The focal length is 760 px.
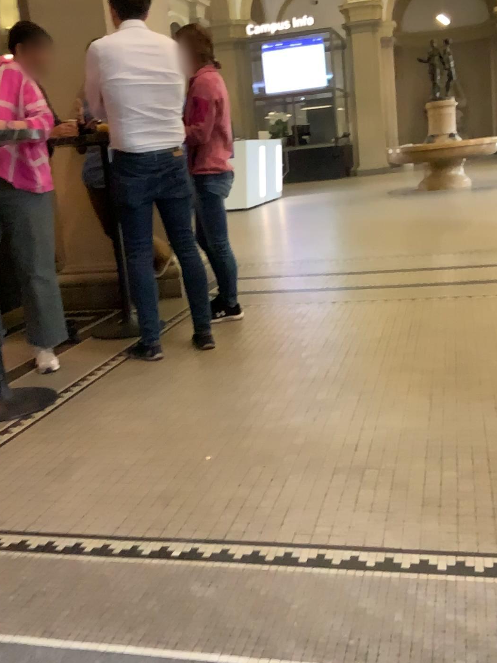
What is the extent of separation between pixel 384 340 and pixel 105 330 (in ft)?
5.50

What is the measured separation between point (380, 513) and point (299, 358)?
1550mm

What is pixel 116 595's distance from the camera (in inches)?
68.5

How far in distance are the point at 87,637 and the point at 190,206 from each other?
2.60 metres

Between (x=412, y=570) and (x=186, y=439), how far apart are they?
1115 mm

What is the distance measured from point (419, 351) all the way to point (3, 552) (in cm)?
204

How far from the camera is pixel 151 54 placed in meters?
3.44

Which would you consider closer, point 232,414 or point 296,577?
point 296,577

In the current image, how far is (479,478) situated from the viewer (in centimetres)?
212

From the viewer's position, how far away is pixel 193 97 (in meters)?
3.99

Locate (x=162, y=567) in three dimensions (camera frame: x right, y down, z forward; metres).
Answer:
(-0.21, 0.56, 1.84)

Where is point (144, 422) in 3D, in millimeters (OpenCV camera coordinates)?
(-391, 341, 2871)

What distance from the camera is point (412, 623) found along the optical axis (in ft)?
5.01

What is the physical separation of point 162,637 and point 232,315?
299 centimetres

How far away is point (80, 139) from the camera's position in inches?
160

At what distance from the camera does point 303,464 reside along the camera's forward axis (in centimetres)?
234

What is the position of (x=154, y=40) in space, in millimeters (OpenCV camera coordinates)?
(-433, -1348, 3468)

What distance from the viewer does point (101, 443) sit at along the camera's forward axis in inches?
106

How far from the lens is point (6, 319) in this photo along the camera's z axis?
12.4 feet
